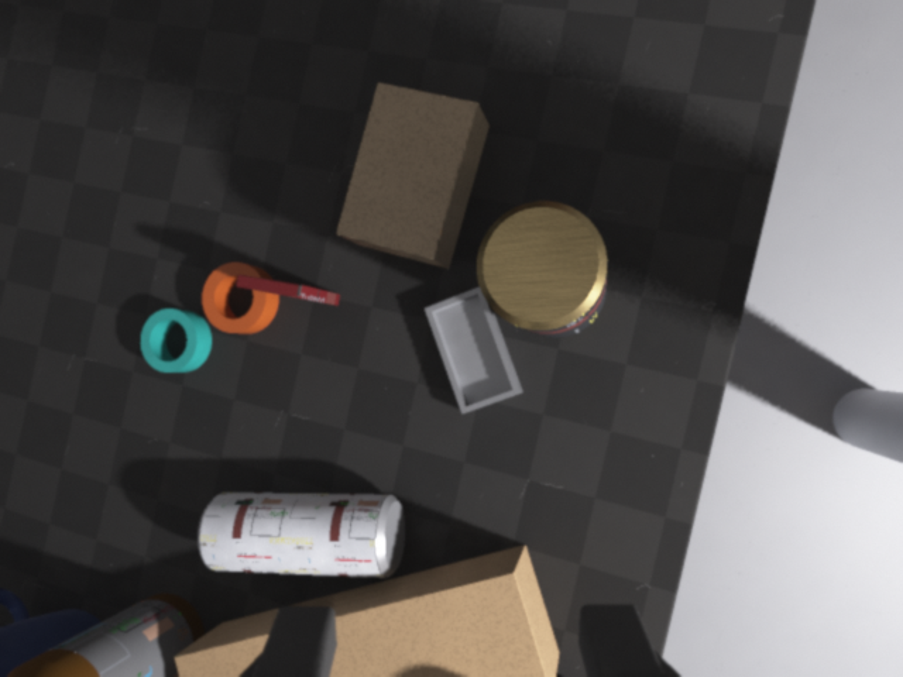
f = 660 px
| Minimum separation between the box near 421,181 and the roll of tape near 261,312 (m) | 0.07 |
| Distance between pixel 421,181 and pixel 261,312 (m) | 0.15 |
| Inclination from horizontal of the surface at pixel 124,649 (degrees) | 90 |
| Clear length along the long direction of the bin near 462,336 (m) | 0.07 |
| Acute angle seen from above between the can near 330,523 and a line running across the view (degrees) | 2 |
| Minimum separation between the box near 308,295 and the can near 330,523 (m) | 0.13 |
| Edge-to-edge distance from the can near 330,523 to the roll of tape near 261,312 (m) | 0.12 |
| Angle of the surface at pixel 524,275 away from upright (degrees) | 90 |
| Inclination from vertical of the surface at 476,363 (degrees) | 90 |
